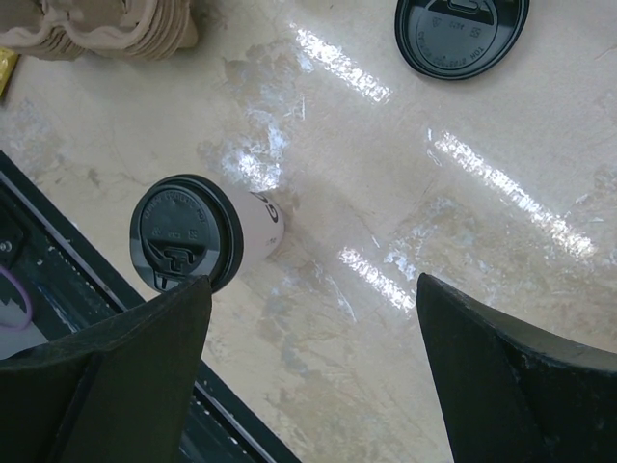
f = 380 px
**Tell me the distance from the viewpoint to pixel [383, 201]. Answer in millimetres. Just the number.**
327

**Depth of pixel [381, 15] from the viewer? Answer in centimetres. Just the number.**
31.1

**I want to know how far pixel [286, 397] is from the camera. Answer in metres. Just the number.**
0.383

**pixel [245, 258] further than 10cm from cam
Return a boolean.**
True

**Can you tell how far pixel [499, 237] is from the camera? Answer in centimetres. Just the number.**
29.9

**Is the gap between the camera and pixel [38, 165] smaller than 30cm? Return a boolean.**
False

